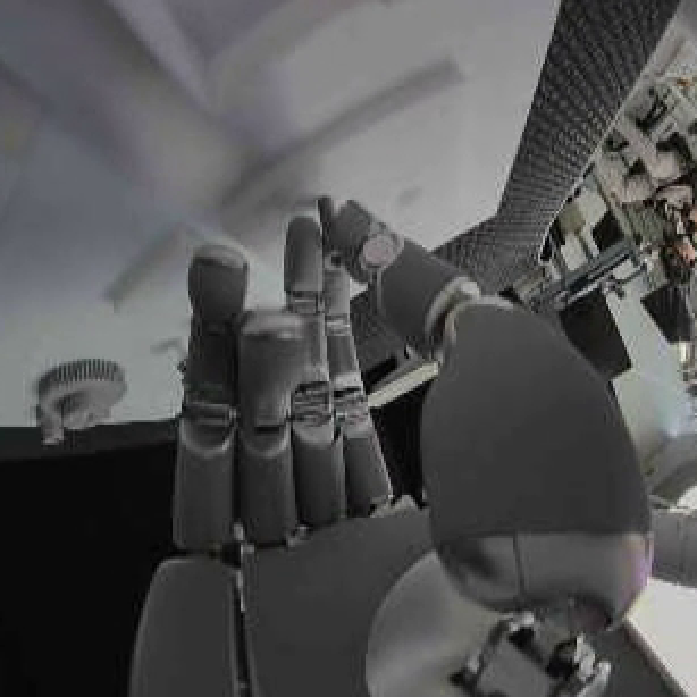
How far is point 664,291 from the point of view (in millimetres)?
2070

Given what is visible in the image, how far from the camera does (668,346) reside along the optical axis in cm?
232.4

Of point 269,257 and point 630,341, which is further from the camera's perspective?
point 630,341

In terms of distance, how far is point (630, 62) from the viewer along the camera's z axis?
10.7cm

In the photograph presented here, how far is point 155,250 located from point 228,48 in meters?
0.078

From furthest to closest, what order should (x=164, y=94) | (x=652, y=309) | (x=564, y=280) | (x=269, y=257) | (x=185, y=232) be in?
(x=652, y=309) → (x=564, y=280) → (x=269, y=257) → (x=185, y=232) → (x=164, y=94)

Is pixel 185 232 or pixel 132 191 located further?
pixel 185 232

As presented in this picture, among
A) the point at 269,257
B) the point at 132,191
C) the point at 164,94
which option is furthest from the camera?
the point at 269,257

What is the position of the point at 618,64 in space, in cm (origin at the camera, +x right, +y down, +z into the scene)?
(16.4, -14.5, 10.9)

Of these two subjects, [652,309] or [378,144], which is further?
[652,309]

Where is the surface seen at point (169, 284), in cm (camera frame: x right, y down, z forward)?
(-9.0, -2.4, 14.0)

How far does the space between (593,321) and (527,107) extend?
1.230 meters

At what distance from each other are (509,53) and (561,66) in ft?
0.166

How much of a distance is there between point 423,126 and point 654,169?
102.54 inches

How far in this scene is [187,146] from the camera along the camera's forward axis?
86 mm

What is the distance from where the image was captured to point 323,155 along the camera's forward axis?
0.373 ft

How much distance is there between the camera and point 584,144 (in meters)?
0.188

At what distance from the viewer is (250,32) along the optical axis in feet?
0.209

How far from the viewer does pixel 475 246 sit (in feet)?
0.960

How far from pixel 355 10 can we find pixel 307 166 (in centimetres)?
5.6

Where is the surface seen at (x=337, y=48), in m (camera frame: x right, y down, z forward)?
(-0.006, -0.073, 0.077)

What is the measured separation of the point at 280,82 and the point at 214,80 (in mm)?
20

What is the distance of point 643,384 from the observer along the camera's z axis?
2.539 meters
